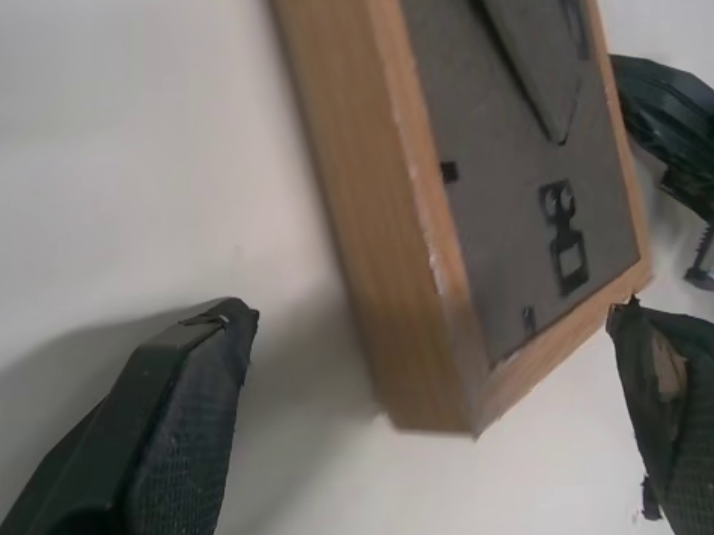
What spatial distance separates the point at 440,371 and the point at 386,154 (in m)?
0.041

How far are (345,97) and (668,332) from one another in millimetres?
65

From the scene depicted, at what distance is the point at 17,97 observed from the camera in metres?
0.081

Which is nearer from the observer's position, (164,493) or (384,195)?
(164,493)

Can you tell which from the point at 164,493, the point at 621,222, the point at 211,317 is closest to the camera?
the point at 164,493

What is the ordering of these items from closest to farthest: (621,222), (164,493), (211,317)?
(164,493)
(211,317)
(621,222)

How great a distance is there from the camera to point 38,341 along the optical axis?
0.265ft

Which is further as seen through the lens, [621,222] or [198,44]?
[621,222]

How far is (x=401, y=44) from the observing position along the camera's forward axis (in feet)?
0.337

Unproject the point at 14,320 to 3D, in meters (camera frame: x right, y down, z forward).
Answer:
(-0.045, 0.007, 0.079)

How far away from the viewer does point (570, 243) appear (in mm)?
150

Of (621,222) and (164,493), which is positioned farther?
(621,222)

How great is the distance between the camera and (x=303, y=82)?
0.111 m

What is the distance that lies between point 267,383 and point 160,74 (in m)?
0.054

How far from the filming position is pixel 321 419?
0.113 meters

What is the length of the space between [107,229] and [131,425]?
0.115ft

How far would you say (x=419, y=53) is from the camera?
0.107 metres

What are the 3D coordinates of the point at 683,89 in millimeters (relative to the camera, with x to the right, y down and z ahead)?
(128, -70, 226)

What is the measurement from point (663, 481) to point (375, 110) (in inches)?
2.87

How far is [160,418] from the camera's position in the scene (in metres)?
0.066

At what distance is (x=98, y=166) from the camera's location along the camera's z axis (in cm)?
8.8

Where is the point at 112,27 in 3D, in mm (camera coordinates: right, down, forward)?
(-37, -36, 91)
